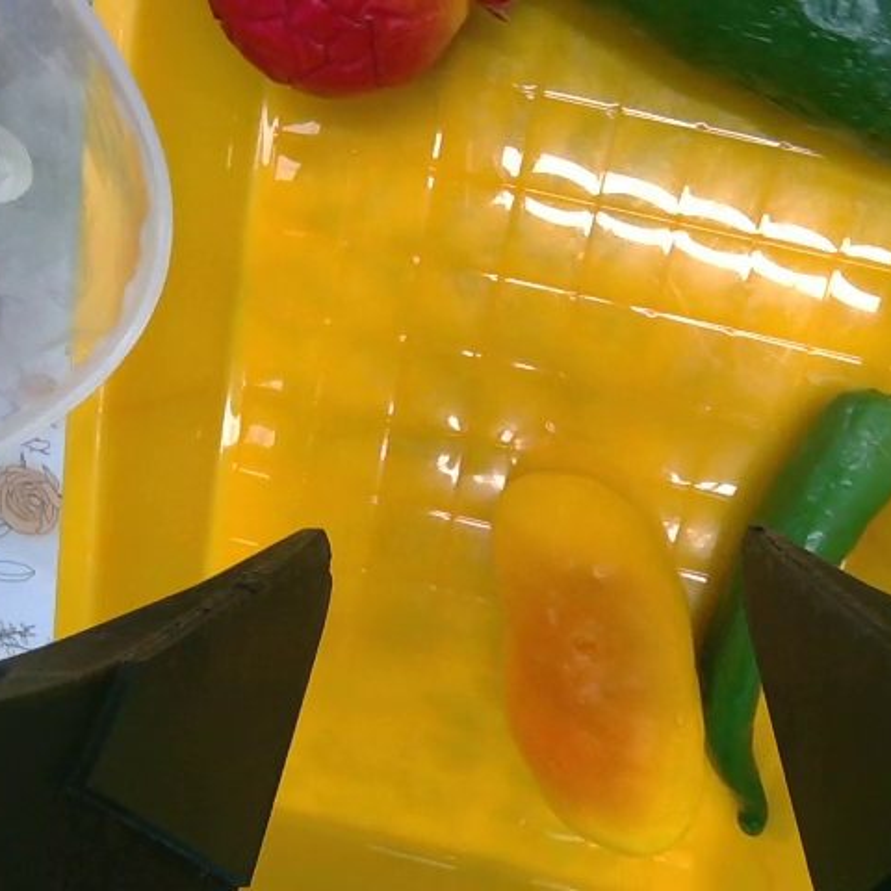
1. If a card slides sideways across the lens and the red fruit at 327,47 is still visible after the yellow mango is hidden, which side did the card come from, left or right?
Right
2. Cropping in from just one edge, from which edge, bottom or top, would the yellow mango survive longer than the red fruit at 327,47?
Top
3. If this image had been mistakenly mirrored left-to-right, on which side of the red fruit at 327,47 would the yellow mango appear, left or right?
Left
